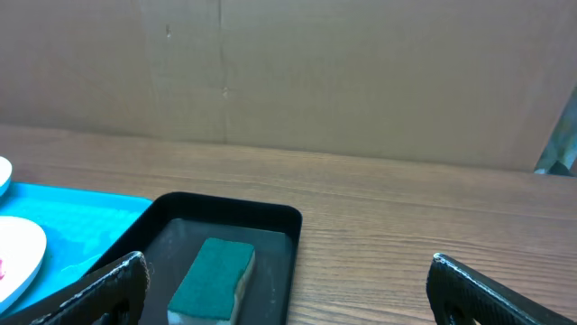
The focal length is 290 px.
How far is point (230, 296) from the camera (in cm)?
25.9
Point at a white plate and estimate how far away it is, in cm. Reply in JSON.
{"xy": [22, 236], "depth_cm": 33.9}
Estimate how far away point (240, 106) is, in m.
0.589
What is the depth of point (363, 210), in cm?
44.3
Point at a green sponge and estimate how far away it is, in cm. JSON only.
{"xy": [207, 298], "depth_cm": 25.5}
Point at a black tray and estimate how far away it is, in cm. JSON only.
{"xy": [185, 218], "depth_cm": 39.4}
